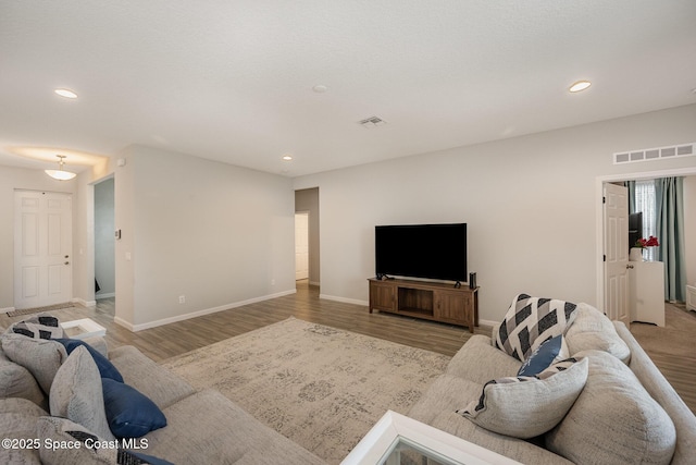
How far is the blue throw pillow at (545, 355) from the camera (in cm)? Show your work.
Opposite edges: (516, 374), (566, 344)
Physical size: about 29.8 cm
Size in the image = sqrt((566 - 516)^2 + (374 - 344)^2) = 58 px
Focal length: about 280 px
Depth = focal length * physical size / size in the image = 280 * 29.8 / 58 = 143.9 cm
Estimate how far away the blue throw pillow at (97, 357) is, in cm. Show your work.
Opposite edges: (57, 338), (124, 382)
Physical size: about 43.1 cm
Size in the image = sqrt((124 - 57)^2 + (382 - 338)^2) = 80 px
Depth = focal length * physical size / size in the image = 280 * 43.1 / 80 = 150.8 cm
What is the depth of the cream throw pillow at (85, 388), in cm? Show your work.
Opposite edges: (80, 346), (102, 439)
Physical size: about 34.7 cm
Size in the image = sqrt((102 - 80)^2 + (439 - 346)^2) = 96 px
Depth = focal length * physical size / size in the image = 280 * 34.7 / 96 = 101.2 cm
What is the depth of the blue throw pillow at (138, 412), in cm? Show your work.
Opposite edges: (105, 416), (165, 416)
Physical size: about 26.1 cm
Size in the image = 165 - 105 = 60 px
Depth = focal length * physical size / size in the image = 280 * 26.1 / 60 = 121.8 cm
